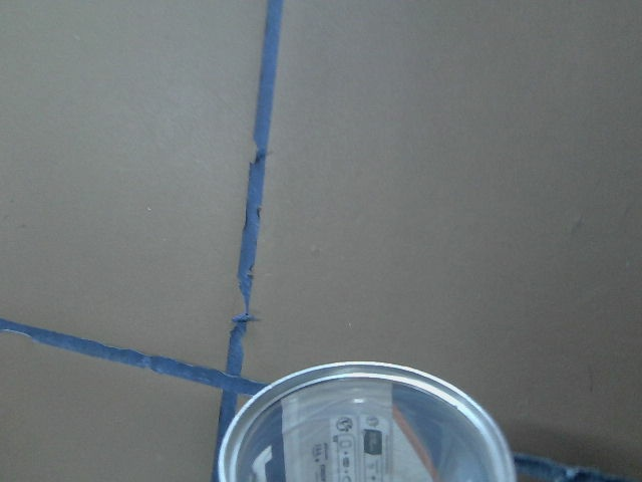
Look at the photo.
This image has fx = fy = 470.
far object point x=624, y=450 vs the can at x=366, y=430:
Point x=624, y=450
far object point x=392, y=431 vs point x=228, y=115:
Point x=228, y=115
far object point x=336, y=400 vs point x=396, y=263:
Point x=396, y=263
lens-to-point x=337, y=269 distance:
25.0 cm
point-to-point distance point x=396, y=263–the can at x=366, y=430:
10.2 cm
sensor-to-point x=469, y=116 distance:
23.0 cm
